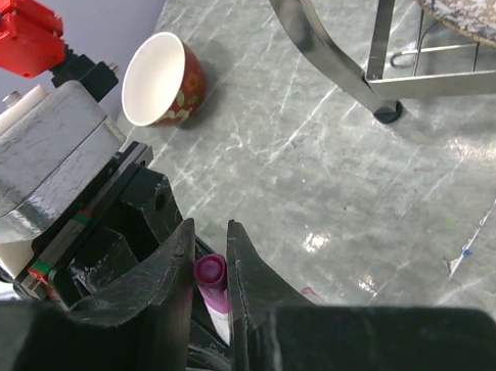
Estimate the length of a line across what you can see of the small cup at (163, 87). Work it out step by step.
True size: about 11.6 cm
Opposite edges: (163, 32), (163, 125)
Apparent size = 125 - 32 = 93 px
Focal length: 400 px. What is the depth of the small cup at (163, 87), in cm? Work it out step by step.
Depth = focal length * true size / apparent size = 400 * 11.6 / 93 = 49.9 cm
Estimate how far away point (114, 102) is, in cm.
64.7
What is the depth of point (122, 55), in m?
0.626
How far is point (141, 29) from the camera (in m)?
0.626
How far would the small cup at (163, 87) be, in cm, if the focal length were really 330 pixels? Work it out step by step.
Depth = focal length * true size / apparent size = 330 * 11.6 / 93 = 41.2 cm
